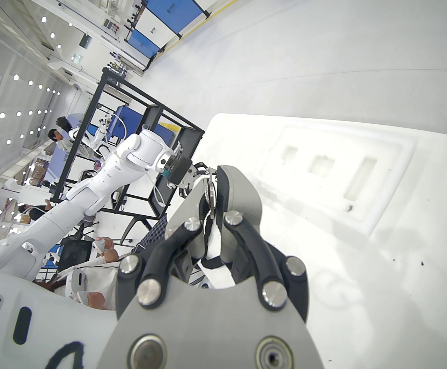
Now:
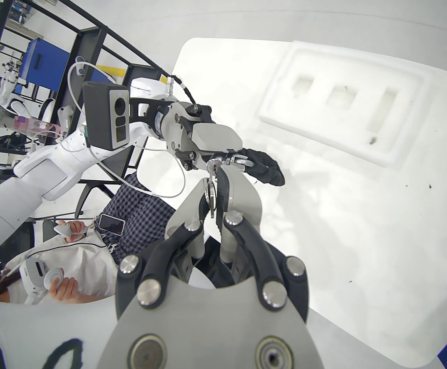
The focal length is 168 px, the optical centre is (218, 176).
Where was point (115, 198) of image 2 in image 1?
[149, 232]
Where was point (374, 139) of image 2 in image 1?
[351, 207]
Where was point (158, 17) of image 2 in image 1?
[211, 88]
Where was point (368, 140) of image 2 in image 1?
[346, 207]
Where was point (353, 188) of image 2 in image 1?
[335, 255]
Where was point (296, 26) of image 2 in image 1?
[323, 88]
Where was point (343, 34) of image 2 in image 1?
[370, 90]
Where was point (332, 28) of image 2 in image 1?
[359, 86]
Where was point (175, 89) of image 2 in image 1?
[202, 151]
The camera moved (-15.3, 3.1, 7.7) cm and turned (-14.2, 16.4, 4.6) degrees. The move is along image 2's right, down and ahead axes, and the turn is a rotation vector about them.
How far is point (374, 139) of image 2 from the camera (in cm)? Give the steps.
Match in image 1: (351, 207)
Lens distortion: too large to triangulate
Depth by eye ≈ 32.3 cm
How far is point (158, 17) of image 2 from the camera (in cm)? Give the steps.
Match in image 1: (211, 88)
Lens distortion: too large to triangulate
Depth by eye ≈ 165.7 cm
